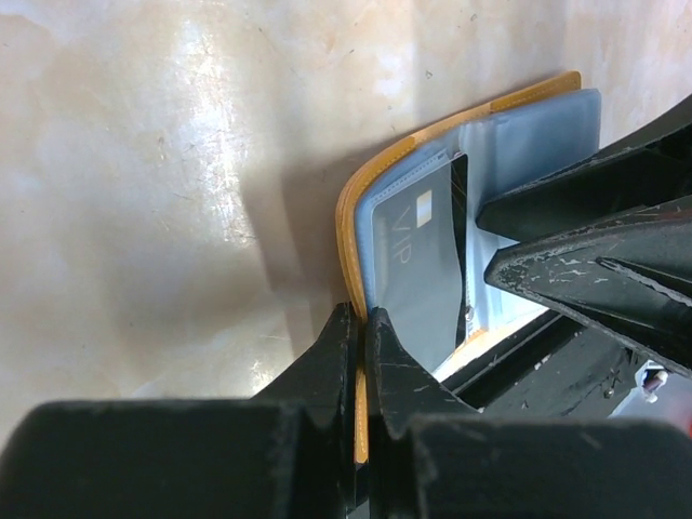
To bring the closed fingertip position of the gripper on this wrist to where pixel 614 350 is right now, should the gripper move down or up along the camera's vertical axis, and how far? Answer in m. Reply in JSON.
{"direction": "down", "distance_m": 0.050}

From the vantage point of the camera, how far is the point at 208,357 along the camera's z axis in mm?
135

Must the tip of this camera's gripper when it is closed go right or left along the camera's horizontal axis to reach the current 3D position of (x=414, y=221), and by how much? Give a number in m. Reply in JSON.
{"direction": "right", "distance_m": 0.018}

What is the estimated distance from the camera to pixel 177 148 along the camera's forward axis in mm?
113

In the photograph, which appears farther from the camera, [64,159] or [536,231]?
[536,231]

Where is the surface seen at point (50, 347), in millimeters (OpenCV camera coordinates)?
(-68, 20, 108)

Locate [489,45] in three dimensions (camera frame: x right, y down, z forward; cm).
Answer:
(5.3, -7.9, 17.0)

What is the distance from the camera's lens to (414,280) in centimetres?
16.3

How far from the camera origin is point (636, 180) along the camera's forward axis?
0.165 m

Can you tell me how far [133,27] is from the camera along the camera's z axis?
10.0 centimetres

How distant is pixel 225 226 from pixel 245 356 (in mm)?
42

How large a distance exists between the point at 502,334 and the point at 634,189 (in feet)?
0.320

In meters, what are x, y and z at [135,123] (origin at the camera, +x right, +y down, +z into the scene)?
(-0.047, -0.030, 0.106)

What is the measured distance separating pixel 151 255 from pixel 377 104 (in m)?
0.081

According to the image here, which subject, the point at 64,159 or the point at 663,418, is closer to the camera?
the point at 64,159

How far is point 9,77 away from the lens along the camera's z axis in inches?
3.55

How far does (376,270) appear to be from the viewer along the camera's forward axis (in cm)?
14.3

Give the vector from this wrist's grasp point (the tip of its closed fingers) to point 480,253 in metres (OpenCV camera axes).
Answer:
(0.051, -0.022, 0.043)

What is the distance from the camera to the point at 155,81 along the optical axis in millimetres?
106

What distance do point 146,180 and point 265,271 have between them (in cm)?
4.2

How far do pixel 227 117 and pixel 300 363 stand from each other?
0.064 meters

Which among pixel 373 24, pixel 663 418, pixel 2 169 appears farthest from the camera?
pixel 663 418

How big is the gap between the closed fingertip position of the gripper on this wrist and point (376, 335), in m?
0.035

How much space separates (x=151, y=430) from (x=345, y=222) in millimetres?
105

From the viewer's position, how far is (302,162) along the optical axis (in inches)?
5.33

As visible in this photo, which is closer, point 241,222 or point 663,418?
point 241,222

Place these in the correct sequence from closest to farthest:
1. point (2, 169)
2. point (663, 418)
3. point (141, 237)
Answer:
point (2, 169), point (141, 237), point (663, 418)
